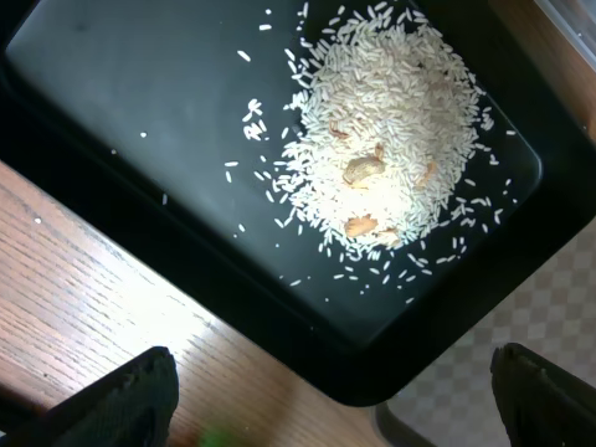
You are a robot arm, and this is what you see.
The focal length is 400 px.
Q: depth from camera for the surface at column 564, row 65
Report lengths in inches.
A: about 8.1 in
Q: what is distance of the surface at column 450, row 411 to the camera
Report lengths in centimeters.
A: about 27.8 cm
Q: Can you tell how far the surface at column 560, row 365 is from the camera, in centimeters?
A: about 26.9 cm
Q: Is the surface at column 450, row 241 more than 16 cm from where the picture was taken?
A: yes
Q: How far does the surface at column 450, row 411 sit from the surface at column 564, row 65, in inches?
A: about 9.3 in
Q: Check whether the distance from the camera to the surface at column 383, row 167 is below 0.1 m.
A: no
